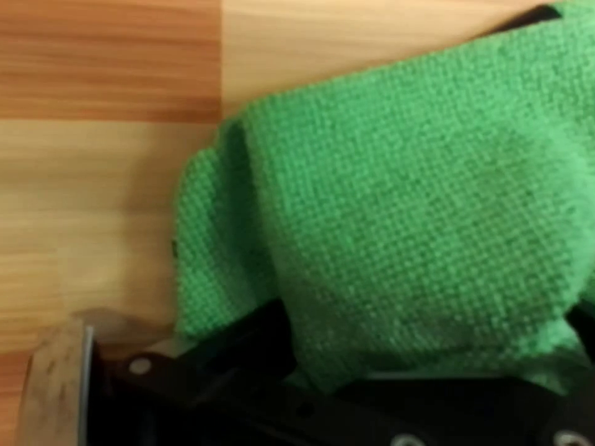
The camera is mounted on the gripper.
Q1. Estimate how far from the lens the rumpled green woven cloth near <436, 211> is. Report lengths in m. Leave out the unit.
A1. 0.103

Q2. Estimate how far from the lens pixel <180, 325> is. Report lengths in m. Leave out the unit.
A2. 0.119

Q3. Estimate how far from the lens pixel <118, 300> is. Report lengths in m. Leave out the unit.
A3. 0.127

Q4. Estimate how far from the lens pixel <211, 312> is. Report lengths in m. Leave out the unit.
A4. 0.118

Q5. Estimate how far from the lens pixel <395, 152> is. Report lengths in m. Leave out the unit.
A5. 0.108

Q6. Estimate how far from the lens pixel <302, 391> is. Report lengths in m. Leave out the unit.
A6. 0.083

